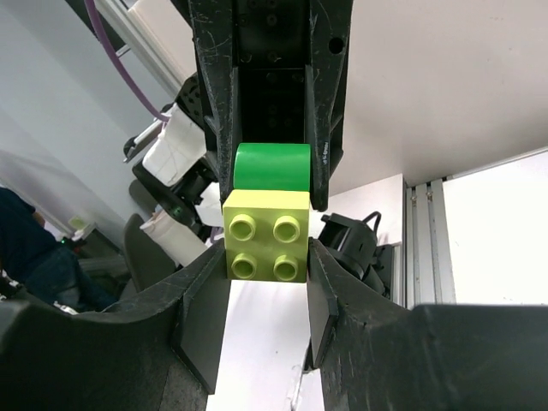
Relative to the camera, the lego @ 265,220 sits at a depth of 12.5 centimeters.
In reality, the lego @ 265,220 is 3.1 centimeters wide.
